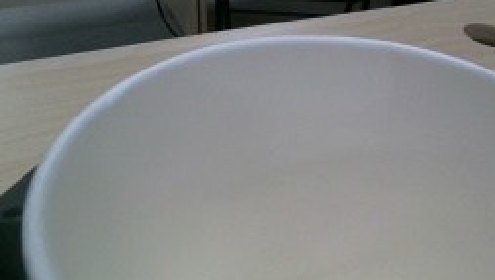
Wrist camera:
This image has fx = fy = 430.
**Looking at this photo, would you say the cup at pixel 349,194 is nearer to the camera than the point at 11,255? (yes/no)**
No

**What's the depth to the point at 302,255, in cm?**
About 12 centimetres

